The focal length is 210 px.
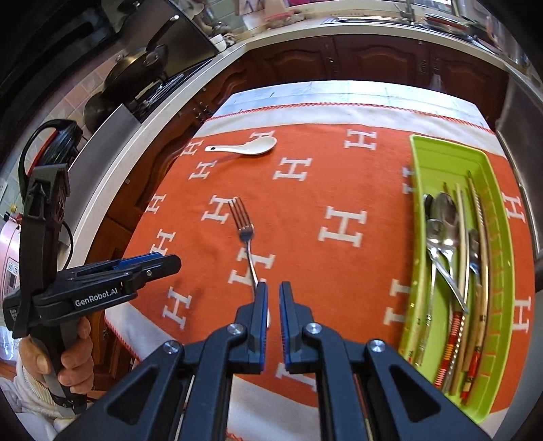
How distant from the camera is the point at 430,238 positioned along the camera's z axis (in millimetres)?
157

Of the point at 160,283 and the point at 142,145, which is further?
the point at 142,145

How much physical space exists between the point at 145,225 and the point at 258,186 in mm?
238

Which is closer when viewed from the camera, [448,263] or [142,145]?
[448,263]

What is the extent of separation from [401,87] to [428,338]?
0.48 meters

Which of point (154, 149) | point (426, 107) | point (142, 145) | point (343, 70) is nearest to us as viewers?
point (426, 107)

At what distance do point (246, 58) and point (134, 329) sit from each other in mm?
953

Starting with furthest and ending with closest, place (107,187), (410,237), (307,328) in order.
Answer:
(107,187) > (410,237) > (307,328)

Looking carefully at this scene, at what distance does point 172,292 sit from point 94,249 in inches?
10.52

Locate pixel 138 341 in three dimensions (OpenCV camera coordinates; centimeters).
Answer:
(-20.4, 16.4, 23.6)

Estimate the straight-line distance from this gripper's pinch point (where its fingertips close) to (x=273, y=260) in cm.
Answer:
10.0

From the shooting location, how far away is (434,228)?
15.7 centimetres

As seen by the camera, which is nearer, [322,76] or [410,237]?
[410,237]

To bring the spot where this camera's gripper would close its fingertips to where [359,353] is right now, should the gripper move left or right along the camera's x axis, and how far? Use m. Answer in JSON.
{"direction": "right", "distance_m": 0.033}

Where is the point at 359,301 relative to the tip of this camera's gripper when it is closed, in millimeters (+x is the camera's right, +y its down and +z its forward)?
(82, 28, 50)

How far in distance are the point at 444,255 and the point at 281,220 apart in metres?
0.19

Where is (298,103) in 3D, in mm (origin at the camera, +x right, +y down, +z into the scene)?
(54, -269, 367)

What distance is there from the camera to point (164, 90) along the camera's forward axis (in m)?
0.53

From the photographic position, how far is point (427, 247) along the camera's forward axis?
0.16 meters

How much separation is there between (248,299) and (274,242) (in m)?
0.07

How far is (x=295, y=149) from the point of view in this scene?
29.8 centimetres

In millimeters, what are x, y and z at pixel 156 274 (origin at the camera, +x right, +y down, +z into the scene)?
(-103, 36, 162)

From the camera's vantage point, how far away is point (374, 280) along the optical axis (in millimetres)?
182

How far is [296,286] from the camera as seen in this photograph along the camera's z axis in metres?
0.21

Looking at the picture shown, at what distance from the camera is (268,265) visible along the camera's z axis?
228 millimetres

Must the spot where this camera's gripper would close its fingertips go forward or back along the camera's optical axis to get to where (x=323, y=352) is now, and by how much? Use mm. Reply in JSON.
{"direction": "back", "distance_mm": 66}

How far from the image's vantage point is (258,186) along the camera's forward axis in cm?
28.7
